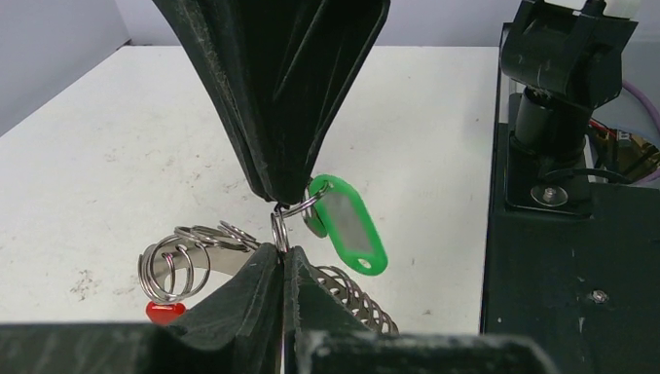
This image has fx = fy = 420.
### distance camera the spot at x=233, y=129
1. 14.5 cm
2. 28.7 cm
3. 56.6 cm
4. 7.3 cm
1

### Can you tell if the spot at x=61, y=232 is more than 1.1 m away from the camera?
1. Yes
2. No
2

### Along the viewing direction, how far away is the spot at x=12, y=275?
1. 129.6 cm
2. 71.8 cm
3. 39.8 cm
3

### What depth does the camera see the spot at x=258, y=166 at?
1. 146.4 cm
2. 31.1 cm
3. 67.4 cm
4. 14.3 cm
4

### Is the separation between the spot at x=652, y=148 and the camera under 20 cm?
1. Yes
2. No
2

